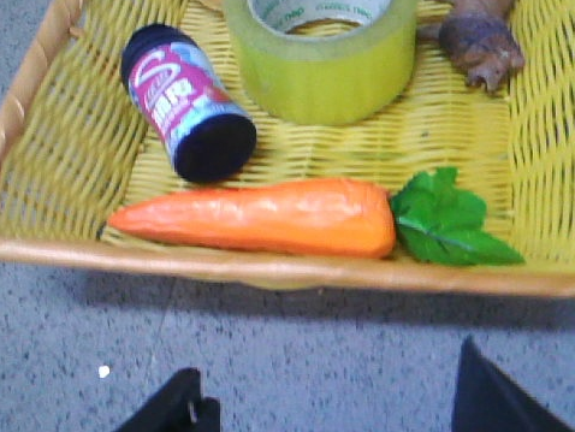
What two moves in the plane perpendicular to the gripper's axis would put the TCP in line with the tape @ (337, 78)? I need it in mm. right: 4 mm and up: 43 mm
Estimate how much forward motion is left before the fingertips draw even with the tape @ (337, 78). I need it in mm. 231 mm
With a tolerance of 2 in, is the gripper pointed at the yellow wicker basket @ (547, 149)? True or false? false
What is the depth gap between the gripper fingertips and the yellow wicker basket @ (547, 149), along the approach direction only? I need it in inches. 8.2 in
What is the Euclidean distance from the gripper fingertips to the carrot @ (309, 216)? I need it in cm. 16.2 cm
